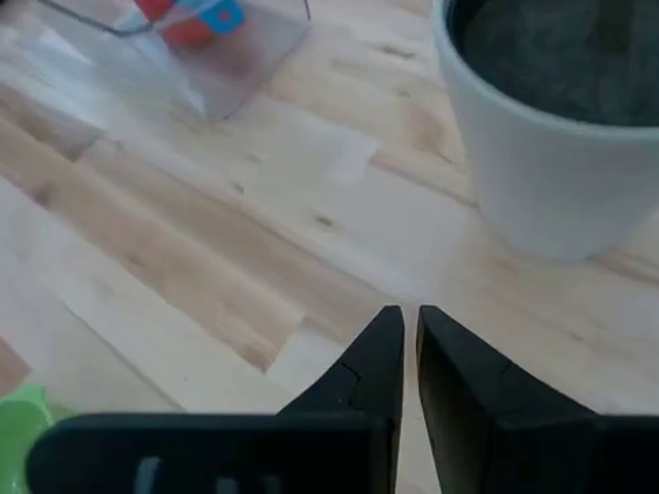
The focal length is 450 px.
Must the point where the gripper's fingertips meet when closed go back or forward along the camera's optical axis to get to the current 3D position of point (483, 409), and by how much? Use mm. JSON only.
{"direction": "back", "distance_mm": 49}

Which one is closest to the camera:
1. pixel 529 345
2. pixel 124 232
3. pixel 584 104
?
pixel 584 104

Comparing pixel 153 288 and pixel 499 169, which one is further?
pixel 153 288

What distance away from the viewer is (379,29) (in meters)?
0.378

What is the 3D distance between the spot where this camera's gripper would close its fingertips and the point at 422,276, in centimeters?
16.7

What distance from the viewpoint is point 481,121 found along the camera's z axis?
16.4 cm

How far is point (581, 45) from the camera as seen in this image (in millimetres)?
170

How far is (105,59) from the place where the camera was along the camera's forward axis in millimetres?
466

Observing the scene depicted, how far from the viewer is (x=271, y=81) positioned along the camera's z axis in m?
0.385

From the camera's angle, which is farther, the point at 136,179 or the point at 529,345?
the point at 136,179

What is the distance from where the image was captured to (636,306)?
0.747ft

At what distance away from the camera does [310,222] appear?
1.021 feet

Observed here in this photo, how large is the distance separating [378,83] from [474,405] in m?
0.327

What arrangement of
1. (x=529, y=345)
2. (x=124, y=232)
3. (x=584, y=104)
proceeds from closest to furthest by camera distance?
(x=584, y=104) → (x=529, y=345) → (x=124, y=232)

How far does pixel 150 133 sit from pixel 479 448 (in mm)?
398

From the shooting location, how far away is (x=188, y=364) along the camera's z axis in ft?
0.955

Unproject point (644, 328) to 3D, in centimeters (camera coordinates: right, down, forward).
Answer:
(16.7, 4.3, 22.2)

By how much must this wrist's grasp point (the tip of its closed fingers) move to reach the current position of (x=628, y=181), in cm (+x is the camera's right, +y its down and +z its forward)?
(8.8, -4.3, 4.5)

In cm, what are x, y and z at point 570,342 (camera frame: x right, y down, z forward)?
(13.0, 5.2, 23.0)

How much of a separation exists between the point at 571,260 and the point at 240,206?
0.225m

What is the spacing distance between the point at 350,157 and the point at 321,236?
66 millimetres

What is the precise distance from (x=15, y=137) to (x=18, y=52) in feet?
0.441

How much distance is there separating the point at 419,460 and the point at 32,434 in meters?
0.231

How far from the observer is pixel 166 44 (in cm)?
44.9

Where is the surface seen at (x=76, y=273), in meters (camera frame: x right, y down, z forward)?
(-0.188, 0.020, 0.351)

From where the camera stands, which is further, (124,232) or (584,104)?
(124,232)

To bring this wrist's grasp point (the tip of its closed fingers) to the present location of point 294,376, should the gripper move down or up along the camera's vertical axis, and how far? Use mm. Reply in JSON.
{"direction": "down", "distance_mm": 58}
